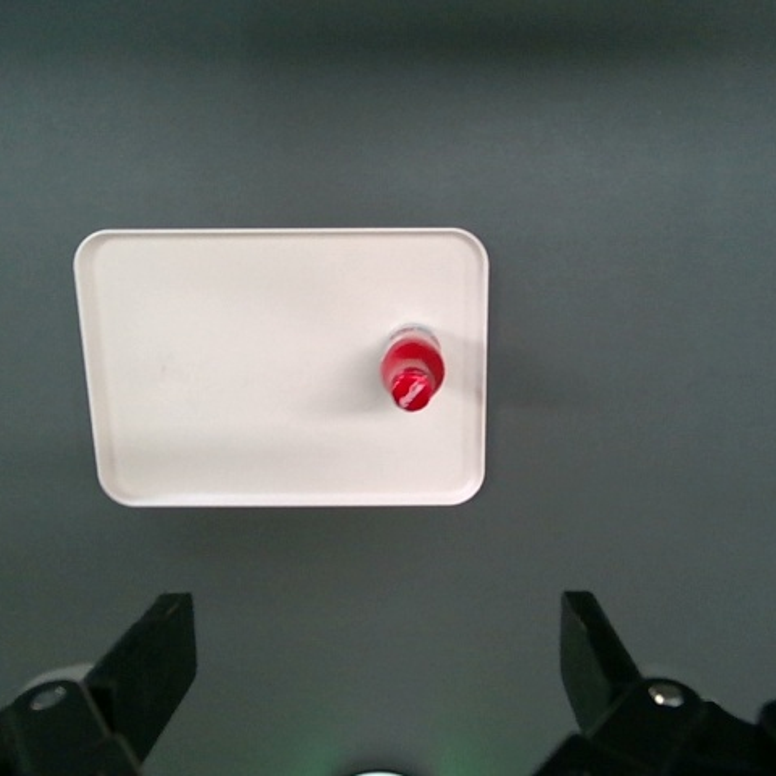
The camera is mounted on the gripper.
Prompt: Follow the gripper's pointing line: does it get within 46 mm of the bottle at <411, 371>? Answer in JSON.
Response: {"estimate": true}

